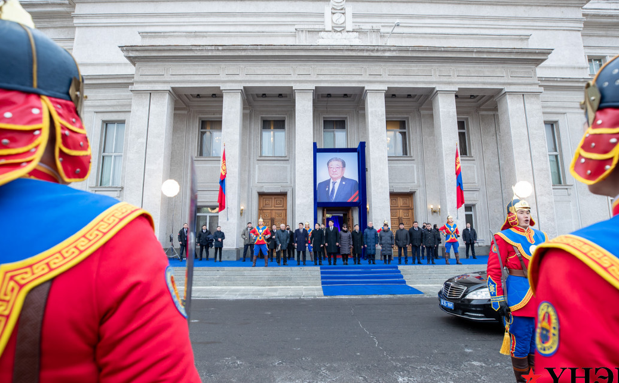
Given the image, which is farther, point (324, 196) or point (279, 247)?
point (324, 196)

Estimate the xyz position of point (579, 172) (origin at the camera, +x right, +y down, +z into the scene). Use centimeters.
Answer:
(106, -7, 126)

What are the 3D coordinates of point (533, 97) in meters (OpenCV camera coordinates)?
(11.80, -4.94, 17.03)

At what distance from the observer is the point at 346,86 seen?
17218 millimetres

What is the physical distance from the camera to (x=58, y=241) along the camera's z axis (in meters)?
0.86

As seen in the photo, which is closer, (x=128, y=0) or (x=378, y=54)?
(x=378, y=54)

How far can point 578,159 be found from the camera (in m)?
1.32

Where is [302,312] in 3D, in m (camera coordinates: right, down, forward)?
(-0.15, 2.73, 7.20)

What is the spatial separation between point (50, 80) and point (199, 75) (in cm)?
1769

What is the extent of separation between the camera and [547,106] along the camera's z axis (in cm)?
1880

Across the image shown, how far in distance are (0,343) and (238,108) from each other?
56.0ft

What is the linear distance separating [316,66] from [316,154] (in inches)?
183

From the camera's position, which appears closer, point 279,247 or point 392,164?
point 279,247

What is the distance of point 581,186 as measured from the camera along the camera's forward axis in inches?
704

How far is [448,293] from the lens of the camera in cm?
628

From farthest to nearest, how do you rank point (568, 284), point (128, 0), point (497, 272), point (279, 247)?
point (128, 0) > point (279, 247) > point (497, 272) > point (568, 284)

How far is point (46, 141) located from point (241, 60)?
1780 cm

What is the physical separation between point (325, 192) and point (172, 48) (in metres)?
10.7

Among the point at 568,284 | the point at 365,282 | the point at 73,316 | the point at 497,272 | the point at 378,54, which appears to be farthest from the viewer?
the point at 378,54

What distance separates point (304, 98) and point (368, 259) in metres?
8.91

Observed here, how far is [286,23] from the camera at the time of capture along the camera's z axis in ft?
67.5

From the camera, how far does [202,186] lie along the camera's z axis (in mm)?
18364

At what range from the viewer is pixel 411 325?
19.4ft
